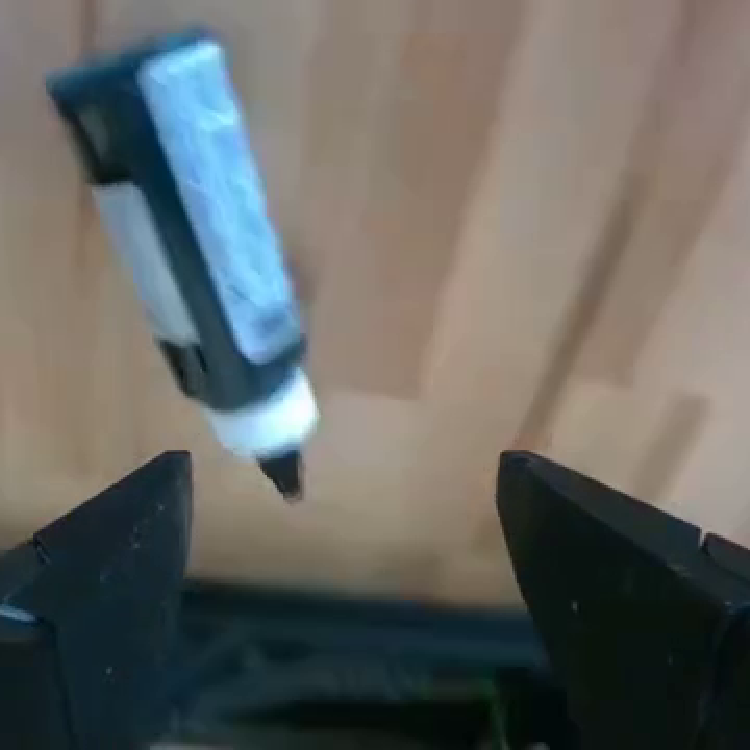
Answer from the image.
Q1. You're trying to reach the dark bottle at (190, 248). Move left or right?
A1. left

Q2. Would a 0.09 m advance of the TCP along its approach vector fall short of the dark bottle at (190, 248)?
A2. No

